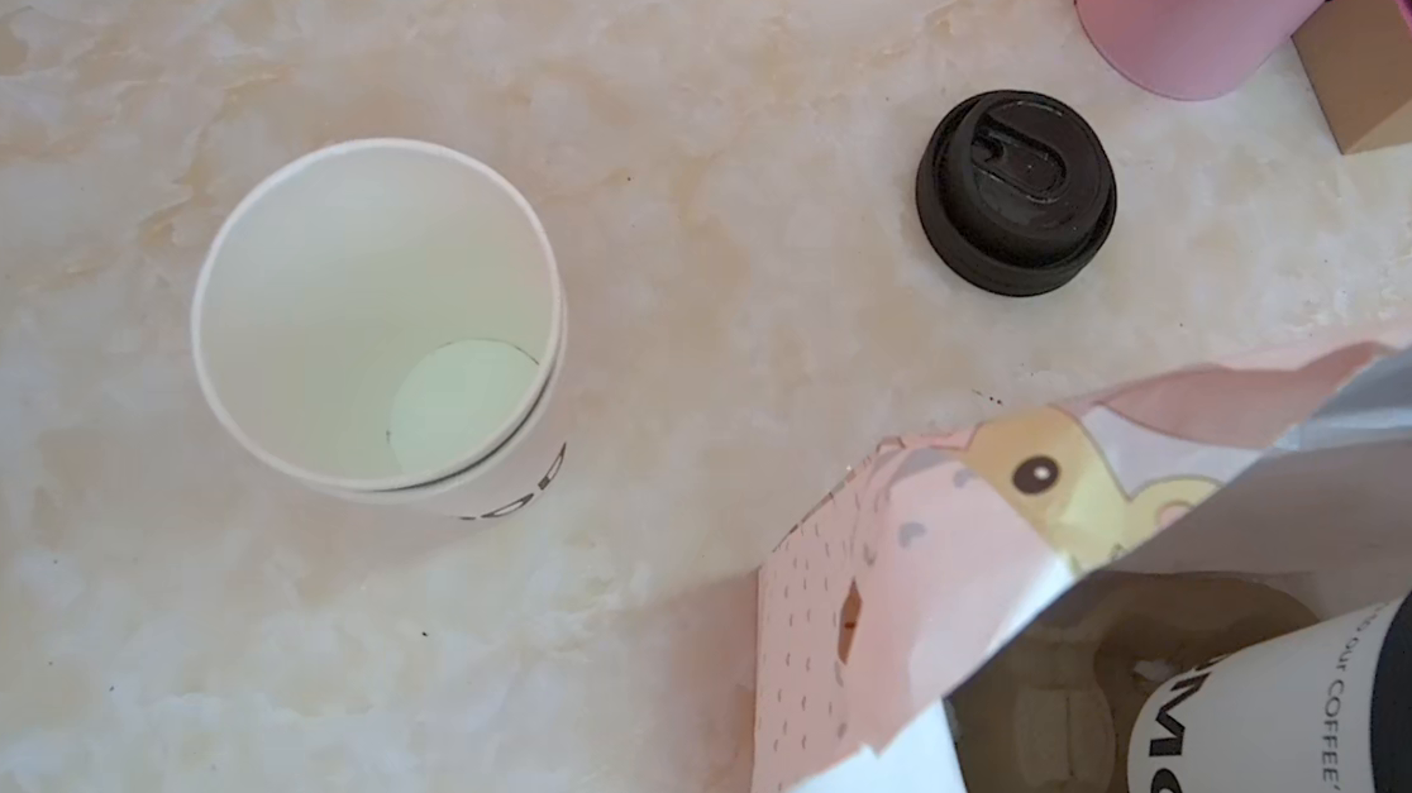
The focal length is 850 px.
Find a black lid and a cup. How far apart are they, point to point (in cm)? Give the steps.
Black lid: pixel (1012, 177), depth ≈ 36.8 cm
Cup: pixel (380, 320), depth ≈ 28.2 cm
Gap in the image plane ≈ 24.0 cm
Depth gap = 36.8 - 28.2 = 8.6 cm
Total distance = √(gap in the image plane² + depth gap²) = √(24.0² + 8.6²) = 25.5 cm
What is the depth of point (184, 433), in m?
0.319
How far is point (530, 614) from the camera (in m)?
0.321
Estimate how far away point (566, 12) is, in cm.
38.8
